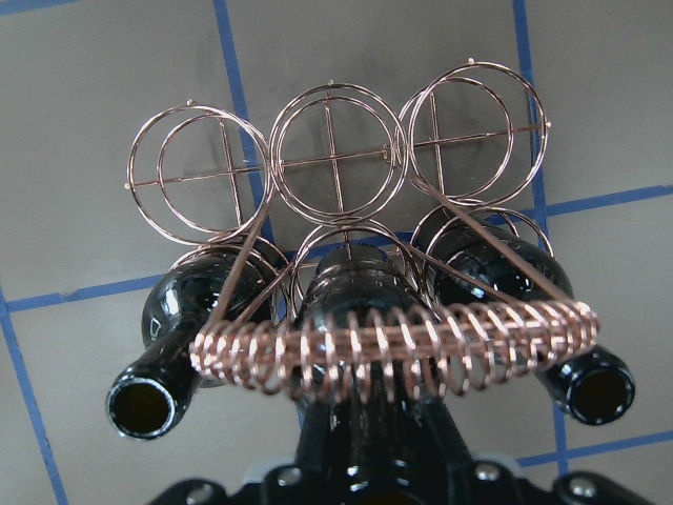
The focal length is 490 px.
depth to the braided handle @ (x=389, y=350) (inches)	4
the surface at (x=87, y=241) distance from viewpoint (inches)	16
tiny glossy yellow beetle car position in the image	No tiny glossy yellow beetle car visible.
held bottle pixel	(x=352, y=283)
camera range to the surface at (x=218, y=361) (inches)	4
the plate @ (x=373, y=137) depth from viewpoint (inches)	Not found.
